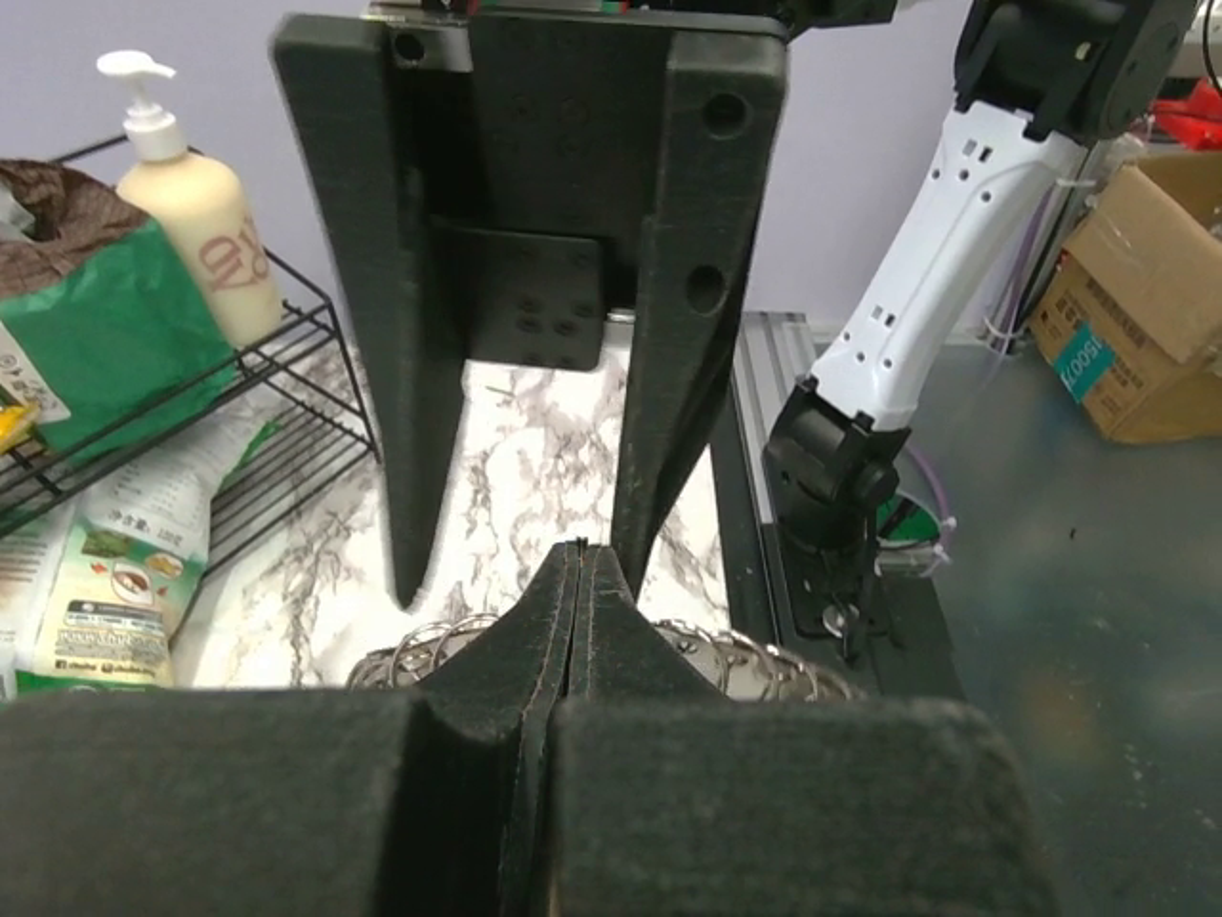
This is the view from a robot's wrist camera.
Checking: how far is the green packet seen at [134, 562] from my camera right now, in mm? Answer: Roughly 489 mm from the viewpoint.
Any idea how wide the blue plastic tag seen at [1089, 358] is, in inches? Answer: Looks like 2.2 in.
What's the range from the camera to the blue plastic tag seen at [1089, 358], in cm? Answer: I'd say 71.0 cm.
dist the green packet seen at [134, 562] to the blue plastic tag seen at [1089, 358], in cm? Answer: I'd say 82.0 cm.
